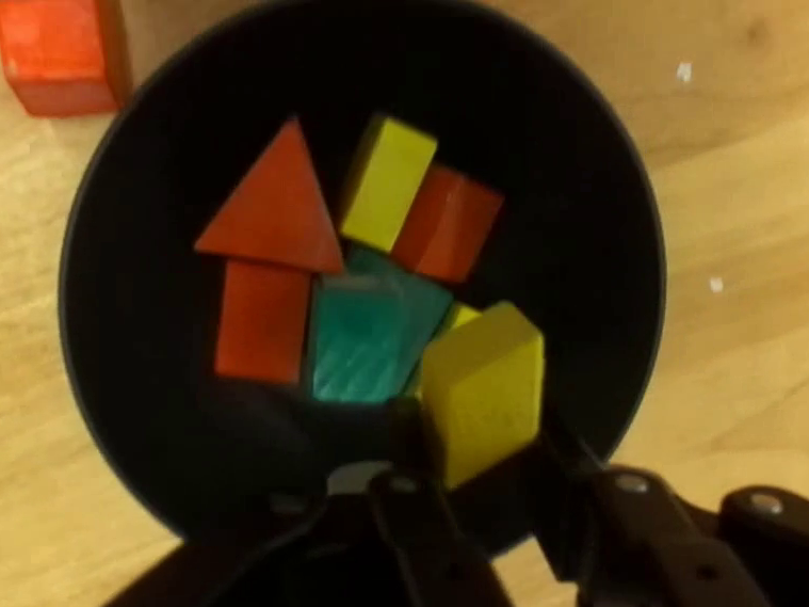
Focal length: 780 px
Q: Measured from the yellow block at pixel (487, 358), is the orange-red block at pixel (453, 211) up or down in the camera frame?
A: Up.
Q: Tell me whether the red block at pixel (269, 227) is left or right of the orange-red block at pixel (453, 211) in the image.
A: Left.
Q: right or left: where does the red block at pixel (269, 227) have to go to get to the yellow block at pixel (487, 358)?
A: Right.
Q: In this photo, which way must the red block at pixel (269, 227) travel vertically to reach the yellow block at pixel (487, 358): up or down?
A: Down.
Q: Measured from the camera, is the red block at pixel (269, 227) farther or closer than the yellow block at pixel (487, 358)?
A: Farther.
Q: Answer farther or closer: relative to the camera, which way must the yellow block at pixel (487, 358) move to reach the orange-red block at pixel (453, 211)?
A: Farther.
